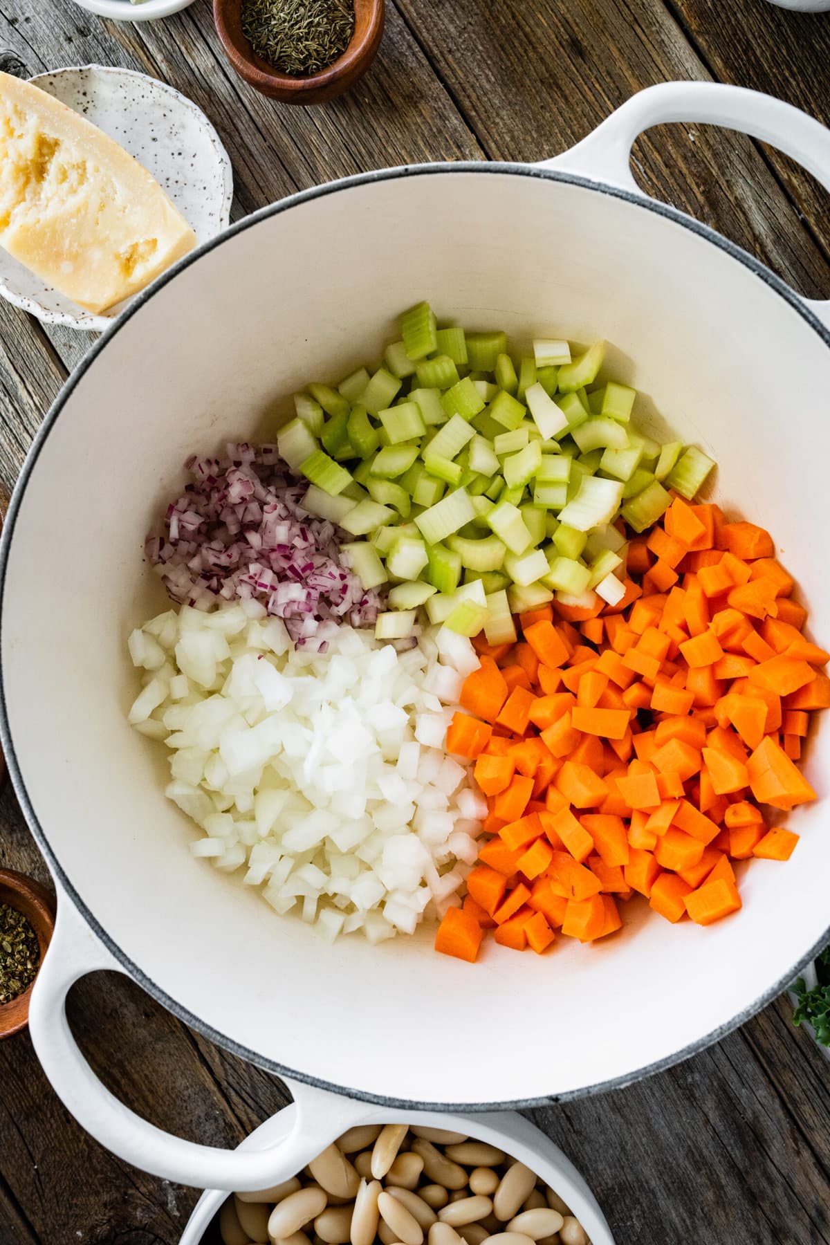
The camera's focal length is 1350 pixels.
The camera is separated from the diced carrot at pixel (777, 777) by 44 cm.
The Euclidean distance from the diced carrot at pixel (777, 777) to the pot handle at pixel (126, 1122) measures 23 cm.
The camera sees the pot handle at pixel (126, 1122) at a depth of 41 cm.
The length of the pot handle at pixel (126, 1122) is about 9 cm.
